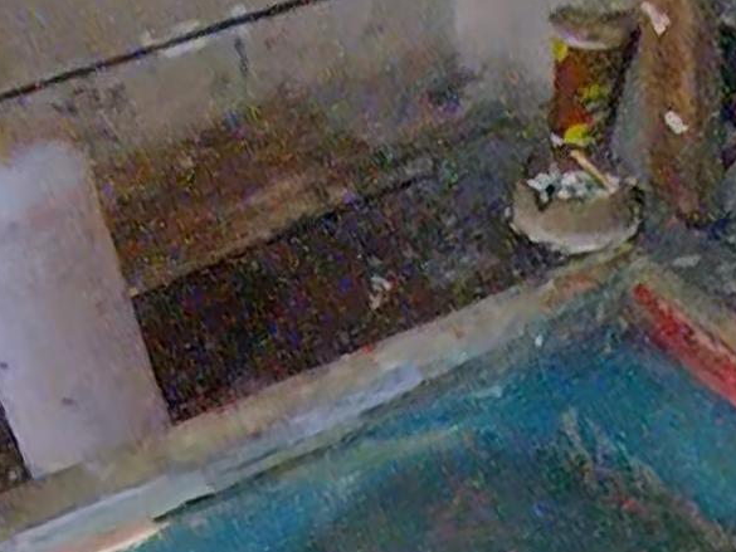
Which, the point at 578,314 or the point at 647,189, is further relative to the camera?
the point at 647,189

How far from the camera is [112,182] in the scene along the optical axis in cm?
59.2

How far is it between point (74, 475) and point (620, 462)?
287 mm

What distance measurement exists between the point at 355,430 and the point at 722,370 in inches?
8.48

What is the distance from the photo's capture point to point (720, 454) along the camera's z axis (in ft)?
1.658

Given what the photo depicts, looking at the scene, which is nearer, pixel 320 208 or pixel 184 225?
pixel 184 225

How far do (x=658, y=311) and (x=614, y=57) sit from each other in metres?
0.244

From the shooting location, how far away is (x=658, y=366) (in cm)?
54.9

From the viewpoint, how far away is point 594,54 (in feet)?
2.387

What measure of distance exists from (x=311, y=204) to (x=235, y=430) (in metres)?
0.291

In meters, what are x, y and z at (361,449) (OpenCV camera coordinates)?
(-0.003, 0.095, 0.510)

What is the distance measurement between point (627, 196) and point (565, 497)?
0.902 feet

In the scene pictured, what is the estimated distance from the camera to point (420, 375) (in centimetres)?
52.5

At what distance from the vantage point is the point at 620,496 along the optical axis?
19.43 inches

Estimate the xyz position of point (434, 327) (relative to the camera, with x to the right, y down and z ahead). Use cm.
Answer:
(3.9, 3.0, 54.3)

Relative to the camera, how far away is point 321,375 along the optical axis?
0.512 meters

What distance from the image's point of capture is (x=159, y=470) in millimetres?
466

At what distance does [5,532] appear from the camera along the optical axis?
423 millimetres

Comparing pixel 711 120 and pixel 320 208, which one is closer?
pixel 711 120

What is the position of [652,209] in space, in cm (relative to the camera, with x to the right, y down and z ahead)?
(20.8, -4.9, 68.8)

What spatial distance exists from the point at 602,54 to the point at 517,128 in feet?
0.946

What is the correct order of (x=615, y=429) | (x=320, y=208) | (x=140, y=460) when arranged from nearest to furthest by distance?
(x=140, y=460) → (x=615, y=429) → (x=320, y=208)

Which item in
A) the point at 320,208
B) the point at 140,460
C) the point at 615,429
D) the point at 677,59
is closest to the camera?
the point at 140,460
